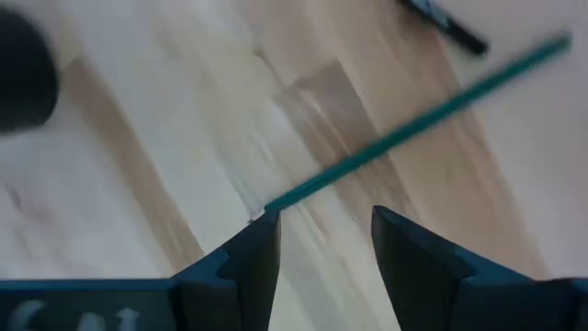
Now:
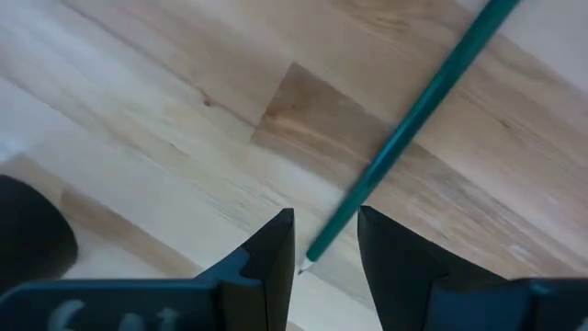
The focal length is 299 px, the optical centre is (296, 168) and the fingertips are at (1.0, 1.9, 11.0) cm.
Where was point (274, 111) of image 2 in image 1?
[302, 84]
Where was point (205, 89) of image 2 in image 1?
[262, 43]
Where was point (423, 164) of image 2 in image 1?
[386, 175]
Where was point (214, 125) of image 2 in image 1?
[252, 71]
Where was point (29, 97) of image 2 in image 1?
out of view
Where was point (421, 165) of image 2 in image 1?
[384, 175]
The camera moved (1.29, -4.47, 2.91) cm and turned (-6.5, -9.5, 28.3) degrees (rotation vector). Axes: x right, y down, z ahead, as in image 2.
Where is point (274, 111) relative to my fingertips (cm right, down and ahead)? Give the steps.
Match in image 1: (302, 84)
Lens distortion: small
With the camera's turn undone = (302, 84) rotated by (6.5, 9.5, -28.3) degrees = (300, 42)
Disparity in y = 42 − 111 = -69 px
Pixels from centre = 42 − 168 = -126 px
Depth = (focal length × move down − pixels from centre × move ahead) ÷ disparity = (299 × (-4.47) − (-126) × 2.91) ÷ (-69) = (-1336.53 − (-366.66)) ÷ (-69) = -969.87 ÷ (-69) = 14.1 cm
Right of the camera = (x − centre x) × depth ÷ focal length = (274 − 296) × 14.1 ÷ 299 = -1.0 cm
Down from the camera = (y − centre y) × depth ÷ focal length = (111 − 168) × 14.1 ÷ 299 = -2.7 cm
From the fingertips = (right, down, depth) − fingertips = (-1.0, -2.7, 14.1) − (1.0, 1.9, 11.0) = (-2.0, -4.6, 3.1) cm
If I closed now, would that point be between the fingertips? no
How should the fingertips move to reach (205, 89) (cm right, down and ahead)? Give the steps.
Match in image 1: (262, 43)
Lens distortion: small
With the camera's turn undone = (262, 43) rotated by (6.5, 9.5, -28.3) degrees = (244, 26)
Disparity in y = 26 − 89 = -63 px
Pixels from centre = 26 − 168 = -142 px
Depth = (focal length × move down − pixels from centre × move ahead) ÷ disparity = (299 × (-4.47) − (-142) × 2.91) ÷ (-63) = (-1336.53 − (-413.22)) ÷ (-63) = -923.31 ÷ (-63) = 14.7 cm
Right of the camera = (x − centre x) × depth ÷ focal length = (205 − 296) × 14.7 ÷ 299 = -4.5 cm
Down from the camera = (y − centre y) × depth ÷ focal length = (89 − 168) × 14.7 ÷ 299 = -3.9 cm
From the fingertips = (right, down, depth) − fingertips = (-4.5, -3.9, 14.7) − (1.0, 1.9, 11.0) = (-5.5, -5.8, 3.7) cm
If I closed now, would that point be between the fingertips? no
